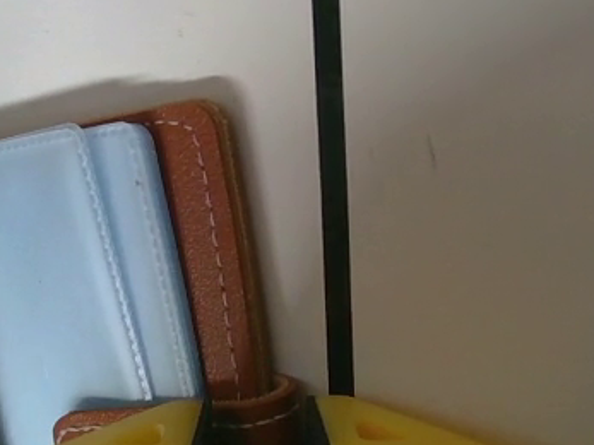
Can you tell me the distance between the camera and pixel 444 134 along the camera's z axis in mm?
79

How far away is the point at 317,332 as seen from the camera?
0.095 m

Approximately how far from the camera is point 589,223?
0.240 ft

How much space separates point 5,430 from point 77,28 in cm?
7.4

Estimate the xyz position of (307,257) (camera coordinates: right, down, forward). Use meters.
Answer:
(0.001, 0.005, 0.093)

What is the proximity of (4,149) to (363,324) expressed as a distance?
6.3 centimetres

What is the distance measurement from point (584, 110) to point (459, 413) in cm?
3.9

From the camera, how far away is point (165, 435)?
79 mm

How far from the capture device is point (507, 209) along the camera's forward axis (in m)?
0.077

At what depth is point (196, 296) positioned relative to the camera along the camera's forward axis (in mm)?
96

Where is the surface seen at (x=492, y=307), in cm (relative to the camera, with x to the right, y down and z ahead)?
(2.2, 1.0, 8.1)

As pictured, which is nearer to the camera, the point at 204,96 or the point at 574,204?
the point at 574,204

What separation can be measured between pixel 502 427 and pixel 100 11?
8.3cm

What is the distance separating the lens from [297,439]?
3.76 inches

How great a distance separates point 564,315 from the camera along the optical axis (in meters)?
0.077

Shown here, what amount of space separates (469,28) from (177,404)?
57 mm

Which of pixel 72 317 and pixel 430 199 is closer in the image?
pixel 430 199

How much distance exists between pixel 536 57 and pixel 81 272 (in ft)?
0.231

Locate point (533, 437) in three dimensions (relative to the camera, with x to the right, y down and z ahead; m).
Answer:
(0.027, 0.025, 0.082)

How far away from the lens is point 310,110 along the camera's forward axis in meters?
0.088
